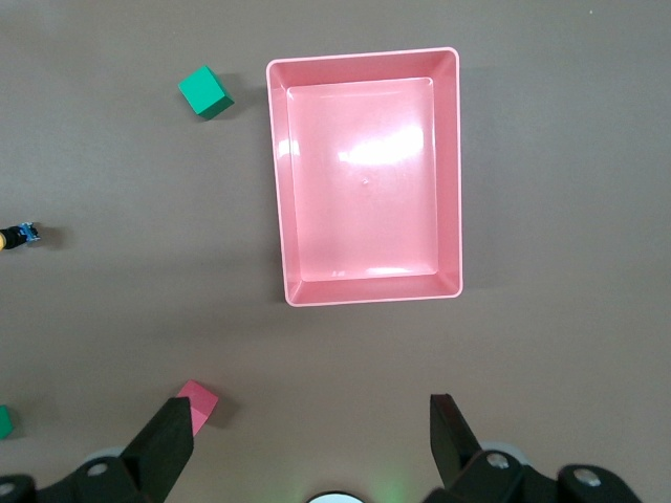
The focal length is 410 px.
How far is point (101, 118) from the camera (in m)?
0.615
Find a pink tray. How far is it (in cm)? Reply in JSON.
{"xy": [364, 125], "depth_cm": 60.6}
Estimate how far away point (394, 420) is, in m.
0.690
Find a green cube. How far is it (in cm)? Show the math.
Location: (201, 88)
Edge pixels: (190, 103), (220, 83)
Apparent span = √((220 - 190)² + (103 - 83)²) = 36 px
Real span ≈ 5.1 cm
Distance from the camera = focal length · real span / apparent span = 410 · 5.1 / 36 = 58.1 cm
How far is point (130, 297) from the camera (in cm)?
66.4
